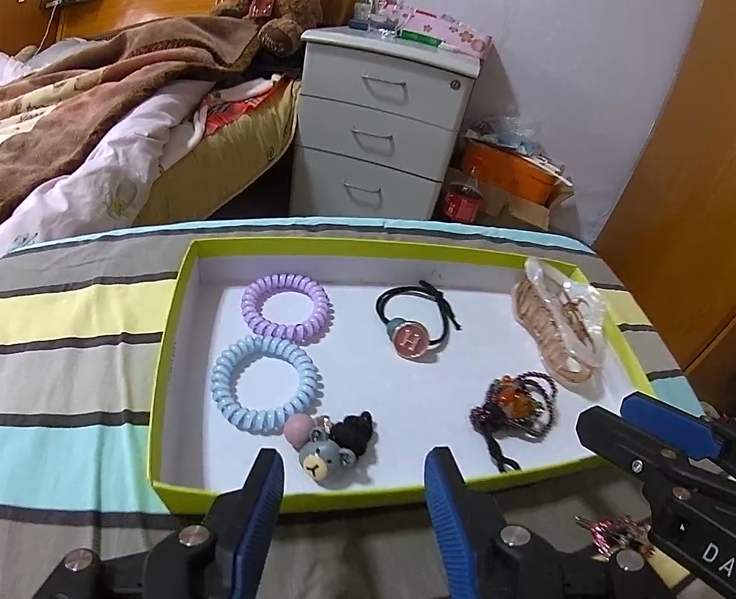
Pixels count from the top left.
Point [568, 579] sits 61 millimeters from the camera.
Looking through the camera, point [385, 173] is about 960 millimeters away.
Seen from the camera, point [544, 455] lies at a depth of 193 millimeters.
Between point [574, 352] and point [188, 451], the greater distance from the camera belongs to point [574, 352].
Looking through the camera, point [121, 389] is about 173 millimeters away.
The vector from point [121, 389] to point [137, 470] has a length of 47 millimeters.
